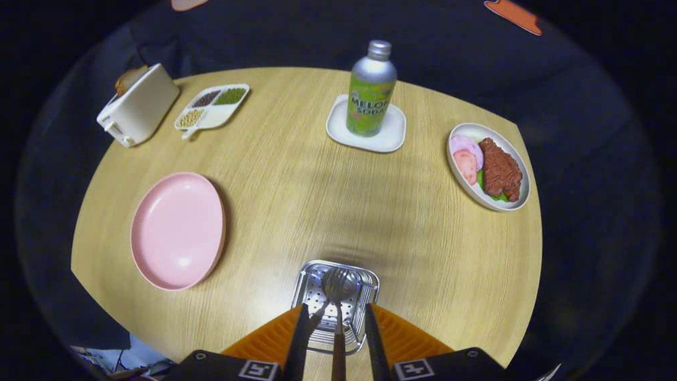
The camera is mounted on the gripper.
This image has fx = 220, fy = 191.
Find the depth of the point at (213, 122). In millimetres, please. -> In this image, the depth of the point at (213, 122) is roughly 374 mm.
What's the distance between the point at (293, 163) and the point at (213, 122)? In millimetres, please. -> The straight-line distance between the point at (293, 163) and the point at (213, 122) is 212 mm.
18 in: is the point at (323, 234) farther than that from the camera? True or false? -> false
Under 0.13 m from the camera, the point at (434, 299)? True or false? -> false
